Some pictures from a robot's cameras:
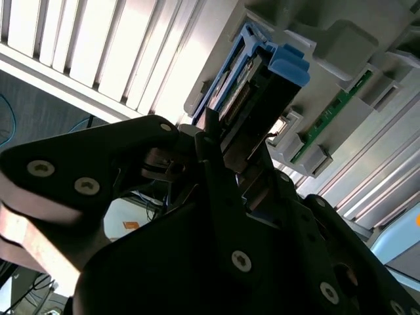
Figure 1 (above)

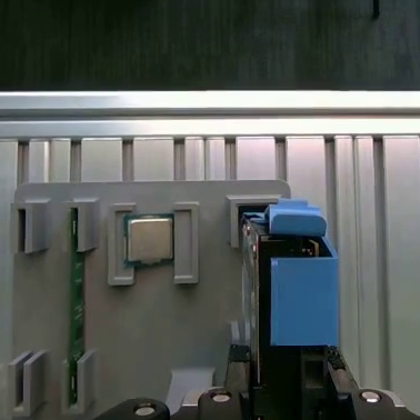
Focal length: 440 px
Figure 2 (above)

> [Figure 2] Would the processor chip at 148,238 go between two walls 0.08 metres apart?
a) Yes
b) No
a)
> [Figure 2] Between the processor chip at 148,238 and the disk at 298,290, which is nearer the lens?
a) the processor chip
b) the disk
b)
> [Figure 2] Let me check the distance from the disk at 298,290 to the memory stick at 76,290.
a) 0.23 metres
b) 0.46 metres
a)
